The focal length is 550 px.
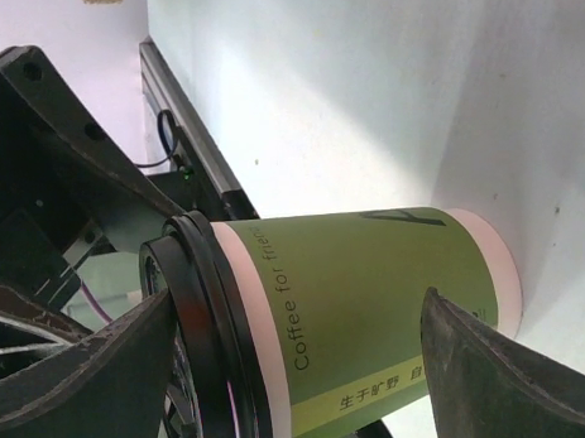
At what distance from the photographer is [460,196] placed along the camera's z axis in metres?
0.210

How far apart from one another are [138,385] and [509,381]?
0.235 feet

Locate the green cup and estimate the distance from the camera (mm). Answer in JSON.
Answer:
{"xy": [358, 304], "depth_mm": 154}

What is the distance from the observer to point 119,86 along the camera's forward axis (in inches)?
31.69

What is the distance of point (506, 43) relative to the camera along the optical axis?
17.7cm

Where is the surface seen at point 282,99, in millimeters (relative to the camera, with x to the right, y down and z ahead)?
(-6, -77, 354)

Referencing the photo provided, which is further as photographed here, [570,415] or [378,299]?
[378,299]

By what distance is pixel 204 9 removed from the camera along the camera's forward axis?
1.561 ft

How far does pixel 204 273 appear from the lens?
5.57 inches

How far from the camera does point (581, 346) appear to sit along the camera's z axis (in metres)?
0.168

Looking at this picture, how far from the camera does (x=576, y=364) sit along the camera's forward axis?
17.1 cm

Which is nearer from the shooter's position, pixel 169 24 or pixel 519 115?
pixel 519 115

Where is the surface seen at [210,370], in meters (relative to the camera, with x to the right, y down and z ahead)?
(-0.020, 0.038, 0.135)

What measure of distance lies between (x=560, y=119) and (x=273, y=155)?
9.53 inches

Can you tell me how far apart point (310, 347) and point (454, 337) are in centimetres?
4.2

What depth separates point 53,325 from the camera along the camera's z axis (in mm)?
187

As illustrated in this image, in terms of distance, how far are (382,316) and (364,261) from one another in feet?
0.057

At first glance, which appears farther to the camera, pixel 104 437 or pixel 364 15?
pixel 364 15
